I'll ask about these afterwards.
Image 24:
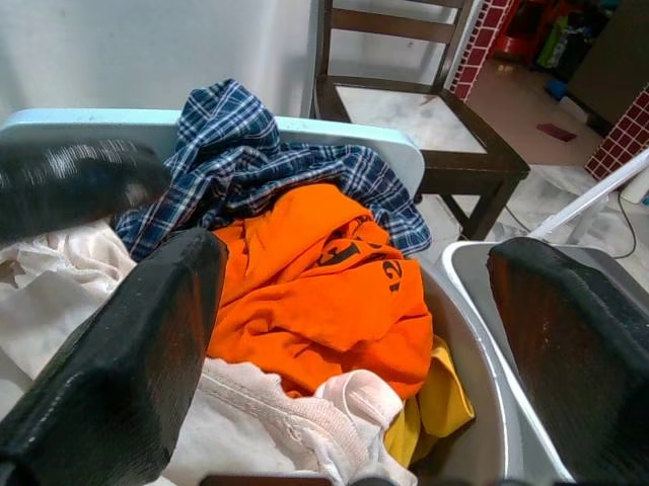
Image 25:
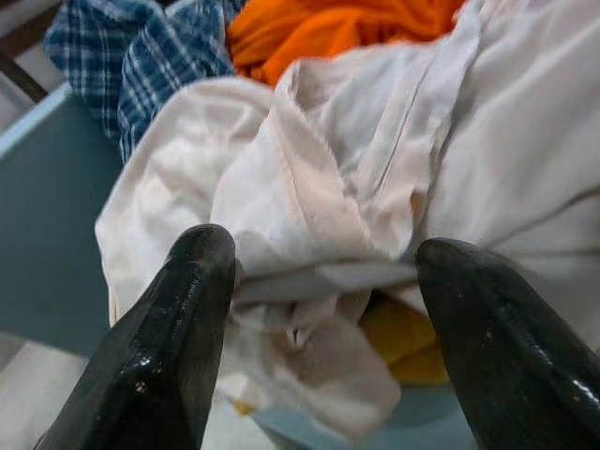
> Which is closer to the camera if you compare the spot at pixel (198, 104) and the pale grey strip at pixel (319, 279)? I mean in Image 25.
the pale grey strip at pixel (319, 279)
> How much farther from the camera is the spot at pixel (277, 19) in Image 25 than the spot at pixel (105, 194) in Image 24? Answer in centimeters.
11.8 centimeters
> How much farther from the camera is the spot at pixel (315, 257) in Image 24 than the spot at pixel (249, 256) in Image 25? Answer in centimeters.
12.5 centimeters
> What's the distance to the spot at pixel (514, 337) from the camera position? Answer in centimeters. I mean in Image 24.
9.3 centimeters
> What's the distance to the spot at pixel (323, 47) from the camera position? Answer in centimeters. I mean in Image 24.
93.5 centimeters
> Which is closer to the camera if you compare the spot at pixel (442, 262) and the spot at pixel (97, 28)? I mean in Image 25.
the spot at pixel (442, 262)
